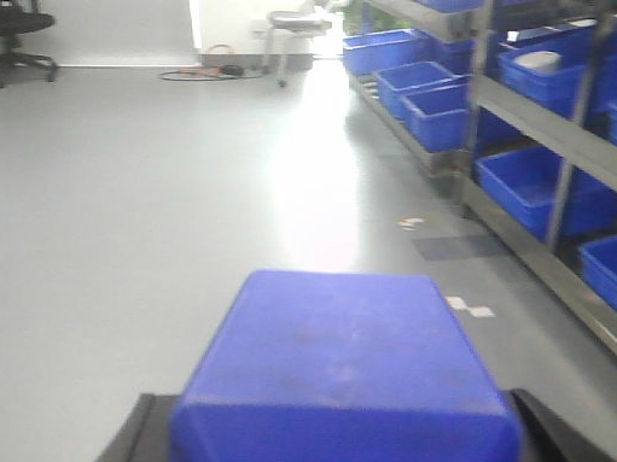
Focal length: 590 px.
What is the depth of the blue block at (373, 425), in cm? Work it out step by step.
Actual size ≈ 4.4 cm
Edge pixels: (172, 425), (517, 425)
Size in the image = 517 − 172 = 345 px
Depth = focal length × actual size ÷ size in the image = 590 × 4.4 ÷ 345 = 7.5 cm
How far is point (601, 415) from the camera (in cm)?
145.4
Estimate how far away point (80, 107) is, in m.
3.697
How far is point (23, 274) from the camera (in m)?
1.994
